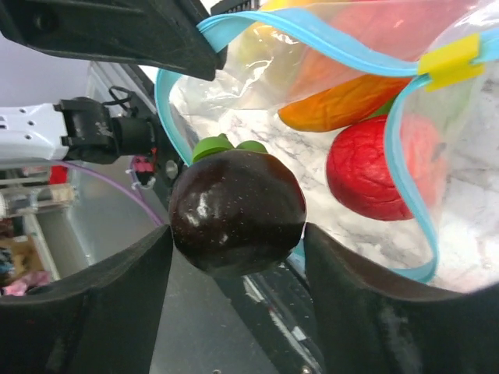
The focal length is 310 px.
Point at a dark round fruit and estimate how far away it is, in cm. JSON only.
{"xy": [238, 209], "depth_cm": 11.7}
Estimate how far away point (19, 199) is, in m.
0.722
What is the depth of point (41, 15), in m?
0.121
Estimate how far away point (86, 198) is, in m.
0.792
